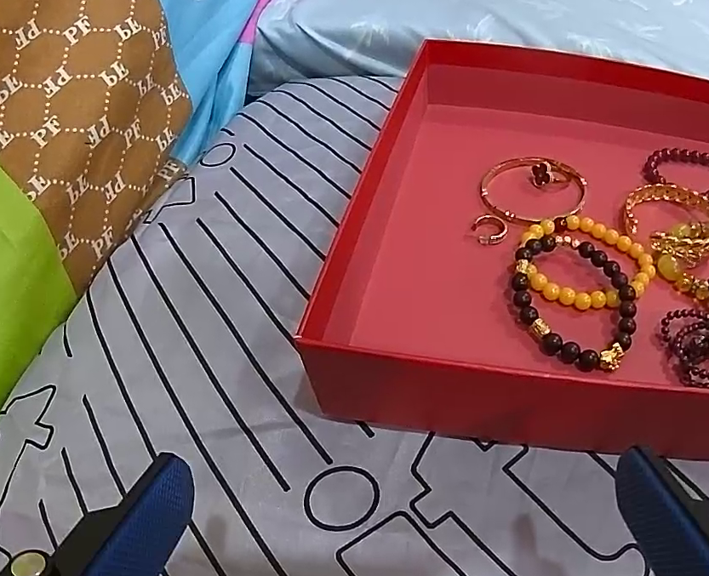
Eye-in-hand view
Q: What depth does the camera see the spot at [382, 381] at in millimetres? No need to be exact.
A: approx. 164 mm
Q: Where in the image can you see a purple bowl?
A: not found
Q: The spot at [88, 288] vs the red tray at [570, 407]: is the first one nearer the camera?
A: no
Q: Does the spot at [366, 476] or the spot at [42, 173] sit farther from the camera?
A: the spot at [42, 173]
